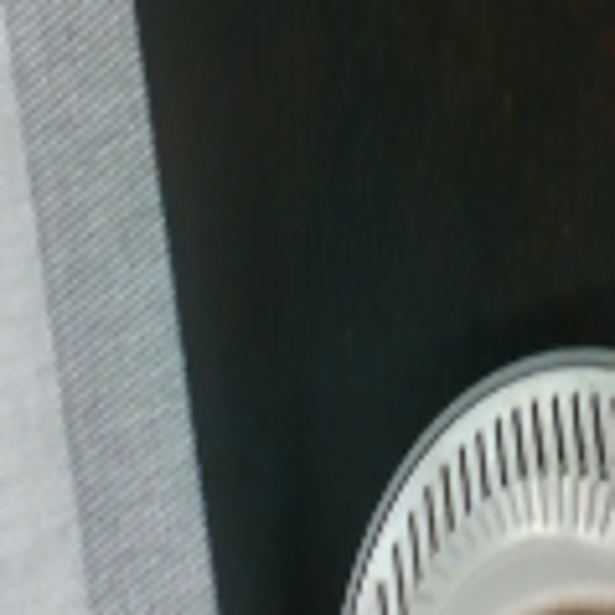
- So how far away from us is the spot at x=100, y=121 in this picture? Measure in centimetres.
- 41.2 centimetres
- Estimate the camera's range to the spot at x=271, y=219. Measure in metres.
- 0.405 metres
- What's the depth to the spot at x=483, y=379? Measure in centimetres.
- 37.5 centimetres
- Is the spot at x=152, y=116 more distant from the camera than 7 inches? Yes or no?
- yes
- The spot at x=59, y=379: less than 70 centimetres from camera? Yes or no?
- yes
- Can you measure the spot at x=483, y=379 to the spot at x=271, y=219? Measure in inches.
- 3.1 inches
